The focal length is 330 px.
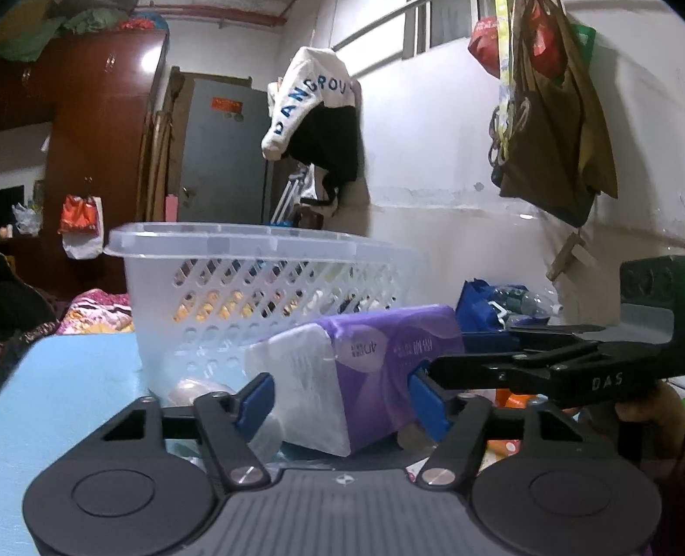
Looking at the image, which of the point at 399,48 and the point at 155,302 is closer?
the point at 155,302

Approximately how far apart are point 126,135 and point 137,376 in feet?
7.593

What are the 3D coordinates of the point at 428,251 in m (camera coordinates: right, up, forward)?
(0.302, 0.097, 1.125)

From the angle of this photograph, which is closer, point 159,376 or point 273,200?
point 159,376

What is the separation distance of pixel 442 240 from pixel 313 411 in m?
1.002

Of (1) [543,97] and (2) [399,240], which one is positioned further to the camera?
(2) [399,240]

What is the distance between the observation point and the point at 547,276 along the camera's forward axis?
699 mm

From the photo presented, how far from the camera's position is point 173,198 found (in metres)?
2.341

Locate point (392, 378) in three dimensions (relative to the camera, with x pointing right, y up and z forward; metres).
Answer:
(0.026, -0.053, 0.163)

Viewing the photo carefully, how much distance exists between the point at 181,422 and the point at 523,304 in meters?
0.808

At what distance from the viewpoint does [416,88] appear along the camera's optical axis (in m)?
1.137

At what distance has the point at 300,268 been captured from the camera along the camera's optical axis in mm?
239

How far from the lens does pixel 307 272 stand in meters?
0.244

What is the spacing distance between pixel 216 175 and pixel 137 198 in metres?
0.726

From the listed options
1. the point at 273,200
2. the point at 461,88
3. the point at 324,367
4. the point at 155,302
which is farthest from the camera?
the point at 273,200

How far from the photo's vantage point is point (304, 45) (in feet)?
6.717

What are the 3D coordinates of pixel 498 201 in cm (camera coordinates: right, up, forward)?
(46.2, 23.6, 87.0)

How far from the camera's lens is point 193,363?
0.214 m

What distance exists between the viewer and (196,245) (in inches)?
7.34

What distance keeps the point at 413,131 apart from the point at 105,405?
1.278m

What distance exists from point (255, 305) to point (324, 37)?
2303 mm

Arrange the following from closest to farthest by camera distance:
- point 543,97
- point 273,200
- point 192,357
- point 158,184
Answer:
1. point 192,357
2. point 543,97
3. point 158,184
4. point 273,200

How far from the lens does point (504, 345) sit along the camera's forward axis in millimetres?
212
